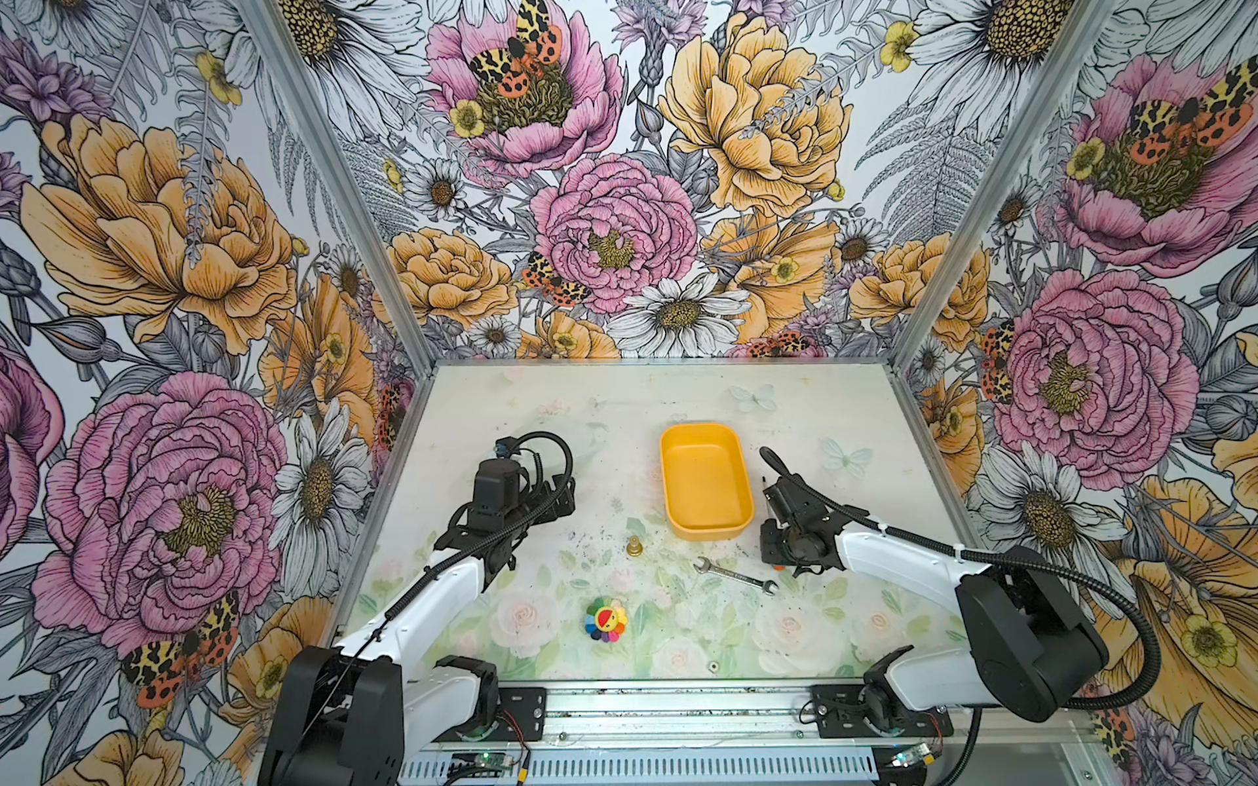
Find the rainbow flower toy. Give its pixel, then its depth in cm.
(607, 617), 83.3 cm
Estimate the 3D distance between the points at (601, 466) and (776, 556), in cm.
40.0
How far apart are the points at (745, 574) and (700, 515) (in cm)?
13.4
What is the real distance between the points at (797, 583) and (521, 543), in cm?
48.7
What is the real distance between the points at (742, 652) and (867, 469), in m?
0.466
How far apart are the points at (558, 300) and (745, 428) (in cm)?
51.5
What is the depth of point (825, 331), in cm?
122.3
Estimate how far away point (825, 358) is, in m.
1.290
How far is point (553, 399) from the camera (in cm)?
115.8
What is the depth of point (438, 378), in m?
1.213
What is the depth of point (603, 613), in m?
0.836
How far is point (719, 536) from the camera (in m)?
0.941
